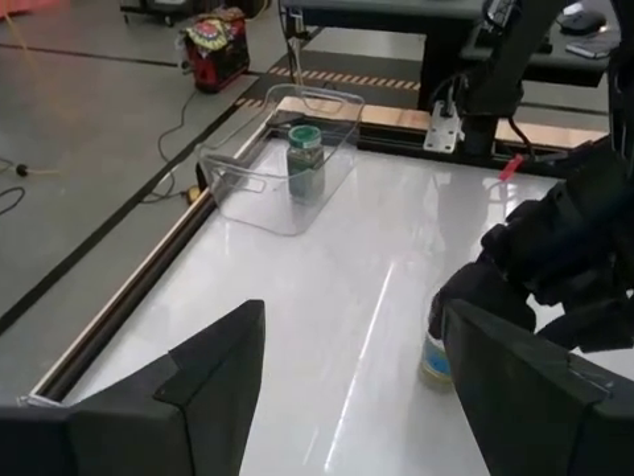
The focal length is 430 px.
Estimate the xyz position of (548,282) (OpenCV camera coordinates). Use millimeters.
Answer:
(164, 31, 301)

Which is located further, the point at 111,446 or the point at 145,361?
the point at 145,361

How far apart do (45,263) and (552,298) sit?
2.12 m

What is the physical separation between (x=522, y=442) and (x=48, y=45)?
5.16 m

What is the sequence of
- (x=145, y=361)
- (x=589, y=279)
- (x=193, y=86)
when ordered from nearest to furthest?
(x=589, y=279) → (x=145, y=361) → (x=193, y=86)

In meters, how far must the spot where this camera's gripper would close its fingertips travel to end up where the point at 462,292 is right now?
0.19

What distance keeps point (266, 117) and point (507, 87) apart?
1.451ft

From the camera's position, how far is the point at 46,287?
180.5cm

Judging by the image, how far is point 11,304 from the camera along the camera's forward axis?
173.1cm

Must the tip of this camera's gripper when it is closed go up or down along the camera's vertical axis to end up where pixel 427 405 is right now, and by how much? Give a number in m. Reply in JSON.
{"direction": "down", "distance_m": 0.143}

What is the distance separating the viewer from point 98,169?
246.6 centimetres

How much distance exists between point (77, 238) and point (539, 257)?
7.095 feet

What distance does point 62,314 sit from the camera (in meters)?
1.69

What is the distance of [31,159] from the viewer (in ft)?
8.44

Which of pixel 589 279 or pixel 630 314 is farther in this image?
pixel 589 279

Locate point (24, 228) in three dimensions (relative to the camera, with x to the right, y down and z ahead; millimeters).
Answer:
(-1447, -49, 2097)

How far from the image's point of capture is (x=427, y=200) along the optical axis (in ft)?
2.16

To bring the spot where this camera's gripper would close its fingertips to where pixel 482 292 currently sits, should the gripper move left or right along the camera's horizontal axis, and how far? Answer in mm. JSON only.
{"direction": "right", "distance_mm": 98}

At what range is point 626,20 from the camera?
9.33 inches

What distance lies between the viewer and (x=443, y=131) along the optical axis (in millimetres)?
772

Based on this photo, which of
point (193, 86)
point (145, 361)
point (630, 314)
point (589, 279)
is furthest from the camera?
point (193, 86)

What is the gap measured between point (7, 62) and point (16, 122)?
4.166 feet

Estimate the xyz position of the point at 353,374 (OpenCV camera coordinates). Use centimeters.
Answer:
(3.8, 14.2, 44.3)

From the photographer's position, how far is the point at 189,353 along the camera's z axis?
7.4 cm

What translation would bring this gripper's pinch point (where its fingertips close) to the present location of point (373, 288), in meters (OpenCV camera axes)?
(0.059, 0.043, 0.420)

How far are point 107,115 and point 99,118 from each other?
0.187 ft

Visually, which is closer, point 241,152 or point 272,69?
point 241,152
